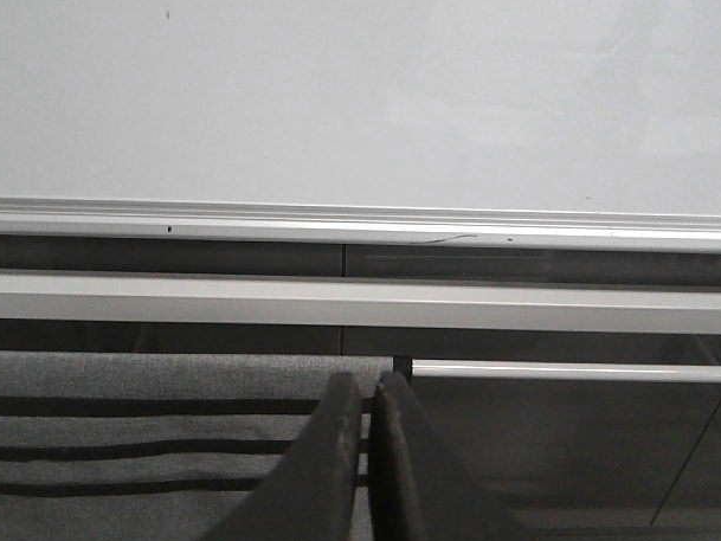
the surface at 185,277 depth (cm) = 31.5
real distance the surface at 45,45 to the surface at 185,277 (cm) = 12.8
camera-to-surface at 287,248 distance (cm) = 29.8
the surface at 271,204 or the surface at 45,45 nearer camera = surface at 45,45
the surface at 212,11 distance from lens (cm) = 22.9
distance camera to the surface at 426,84 (cm) = 24.6
